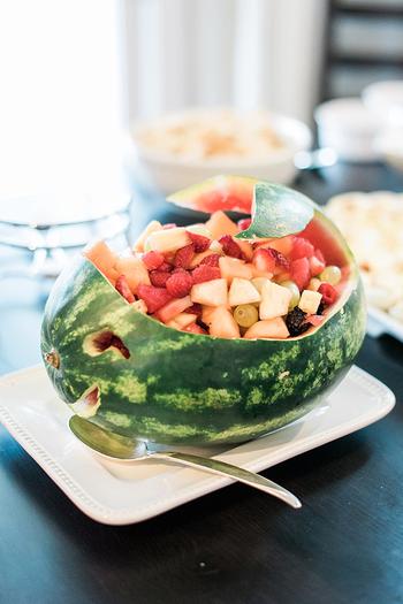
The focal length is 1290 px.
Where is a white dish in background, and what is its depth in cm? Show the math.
Location: (202, 169)
Edges: (132, 169), (310, 146)
Size in pixels = sqrt((310 - 132)**2 + (169 - 146)**2) = 179 px
Physical size ~ 28.1 cm
Distance = focal length * physical size / size in pixels = 1290 * 28.1 / 179 = 202.5 cm
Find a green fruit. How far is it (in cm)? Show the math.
Location: (191, 365)
Edges: (46, 365), (355, 356)
Size in pixels = sqrt((355 - 46)**2 + (365 - 356)**2) = 309 px
Physical size ~ 29.4 cm
Distance = focal length * physical size / size in pixels = 1290 * 29.4 / 309 = 122.7 cm
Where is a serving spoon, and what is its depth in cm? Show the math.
Location: (187, 459)
Edges: (71, 429), (299, 503)
Size in pixels = sqrt((299 - 71)**2 + (503 - 429)**2) = 240 px
Physical size ~ 23.6 cm
Distance = focal length * physical size / size in pixels = 1290 * 23.6 / 240 = 126.9 cm
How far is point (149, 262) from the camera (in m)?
1.273
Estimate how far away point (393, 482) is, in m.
1.306
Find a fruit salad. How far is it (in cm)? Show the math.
Location: (223, 280)
Edges: (85, 254), (339, 293)
Size in pixels = sqrt((339 - 85)**2 + (293 - 254)**2) = 257 px
Physical size ~ 25.2 cm
Distance = focal length * physical size / size in pixels = 1290 * 25.2 / 257 = 126.5 cm
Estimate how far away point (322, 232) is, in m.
1.405
